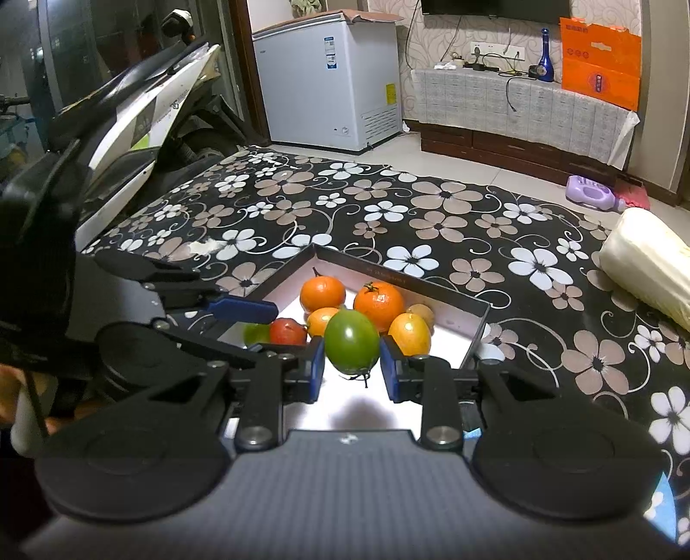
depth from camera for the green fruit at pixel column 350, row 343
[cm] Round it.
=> I'd say 14 centimetres.
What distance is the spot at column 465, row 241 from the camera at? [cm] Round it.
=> About 35 centimetres.
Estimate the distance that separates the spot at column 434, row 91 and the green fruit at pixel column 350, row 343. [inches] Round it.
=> About 69 inches apart.
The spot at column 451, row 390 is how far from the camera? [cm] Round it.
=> Maybe 8 centimetres.
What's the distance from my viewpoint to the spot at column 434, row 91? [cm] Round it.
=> Estimated at 152 centimetres.
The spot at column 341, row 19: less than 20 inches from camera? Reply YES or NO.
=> NO
